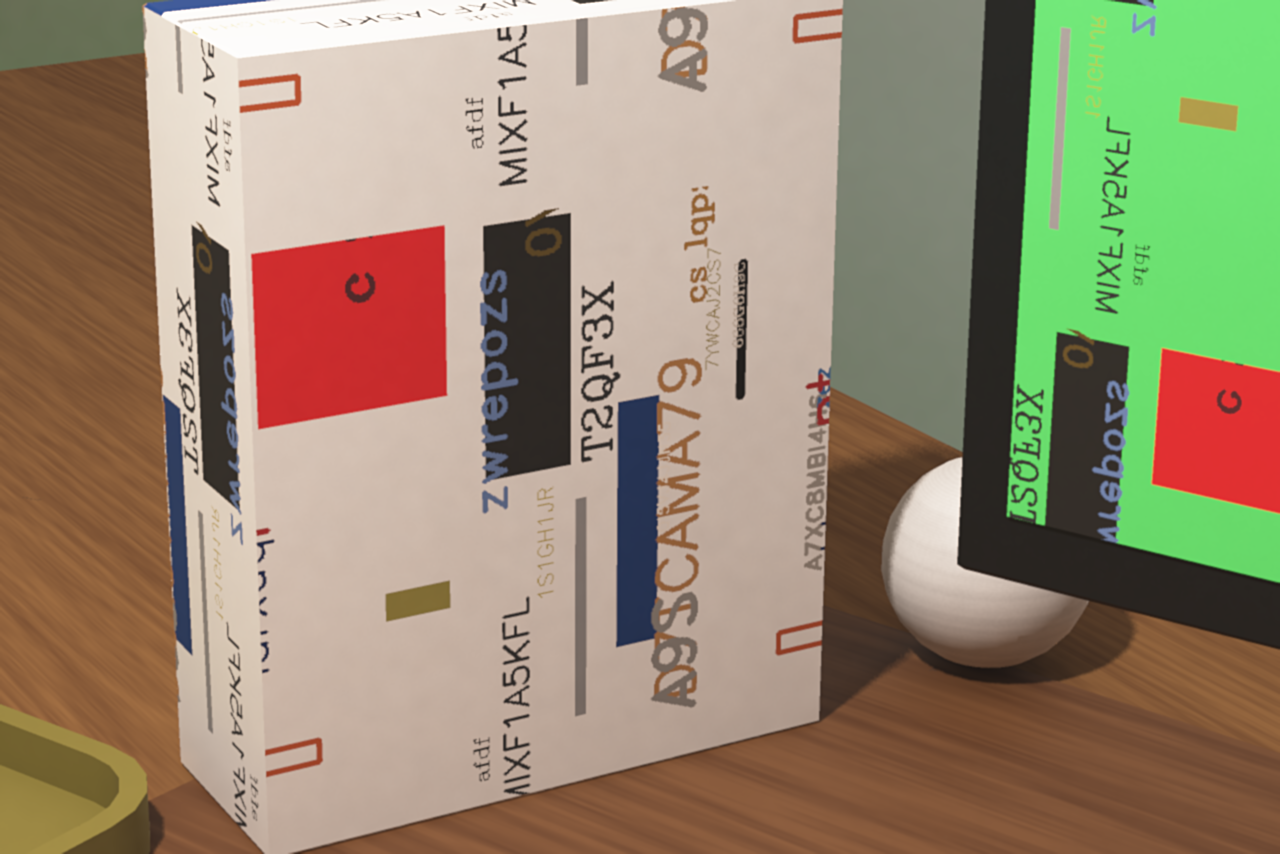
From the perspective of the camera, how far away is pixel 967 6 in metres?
1.278

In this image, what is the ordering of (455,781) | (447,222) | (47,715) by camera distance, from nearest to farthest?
(447,222)
(455,781)
(47,715)

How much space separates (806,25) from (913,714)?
18.7 centimetres

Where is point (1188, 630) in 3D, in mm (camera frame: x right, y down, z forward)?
(151, 56, 816)

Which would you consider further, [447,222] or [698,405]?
[698,405]

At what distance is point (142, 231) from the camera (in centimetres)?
116.3

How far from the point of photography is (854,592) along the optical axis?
839 millimetres

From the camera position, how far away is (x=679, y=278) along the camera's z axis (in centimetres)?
69.5

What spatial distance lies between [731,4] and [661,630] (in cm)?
15.5

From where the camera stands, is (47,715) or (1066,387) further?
(47,715)

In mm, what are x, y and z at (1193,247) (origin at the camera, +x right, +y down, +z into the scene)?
(85, -28, 453)

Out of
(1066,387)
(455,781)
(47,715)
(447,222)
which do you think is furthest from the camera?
(47,715)

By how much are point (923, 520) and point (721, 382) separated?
0.287 ft

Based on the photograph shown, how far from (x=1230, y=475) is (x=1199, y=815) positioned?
0.271 m

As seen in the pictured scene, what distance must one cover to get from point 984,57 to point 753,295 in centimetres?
24.6

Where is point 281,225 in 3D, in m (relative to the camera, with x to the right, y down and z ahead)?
(-0.078, -0.044, 0.639)

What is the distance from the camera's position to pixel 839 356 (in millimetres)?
1409

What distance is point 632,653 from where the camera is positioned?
2.371 feet

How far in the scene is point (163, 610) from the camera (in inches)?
32.39

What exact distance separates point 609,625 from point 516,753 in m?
0.038

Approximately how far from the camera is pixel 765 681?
29.38 inches

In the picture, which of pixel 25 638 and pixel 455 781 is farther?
pixel 25 638

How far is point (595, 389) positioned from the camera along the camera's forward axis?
2.274 ft
